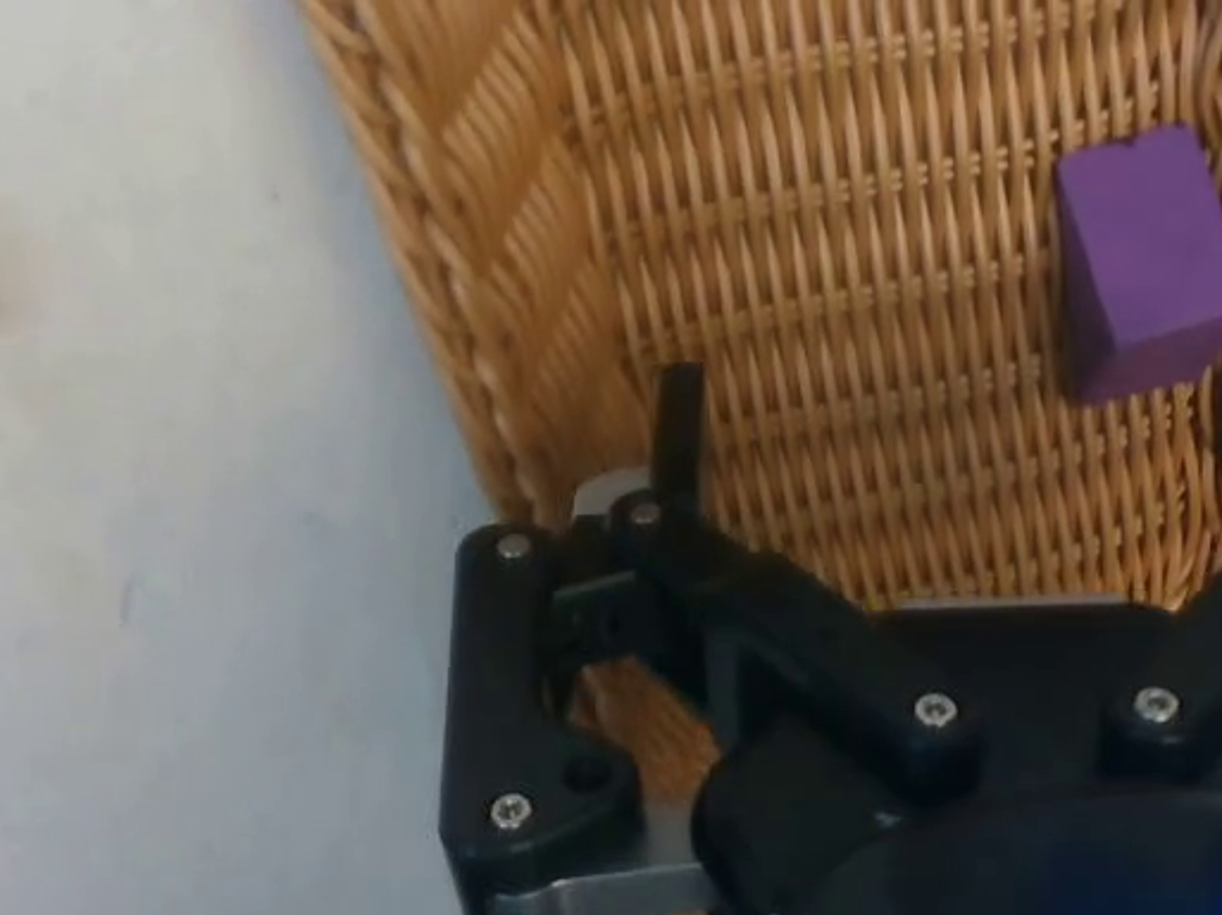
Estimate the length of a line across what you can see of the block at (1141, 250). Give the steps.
Real size ≈ 5.5 cm
Edges: (1117, 143), (1172, 382)
Apparent size = √((1172 - 1117)² + (382 - 143)²) = 245 px
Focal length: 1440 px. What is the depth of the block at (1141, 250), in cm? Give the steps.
Depth = focal length · real size / apparent size = 1440 · 5.5 / 245 = 32.3 cm
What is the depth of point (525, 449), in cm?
26.8
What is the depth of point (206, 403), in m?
0.328
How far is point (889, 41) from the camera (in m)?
0.285
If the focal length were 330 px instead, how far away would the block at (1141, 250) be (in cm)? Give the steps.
Depth = focal length · real size / apparent size = 330 · 5.5 / 245 = 7.4 cm
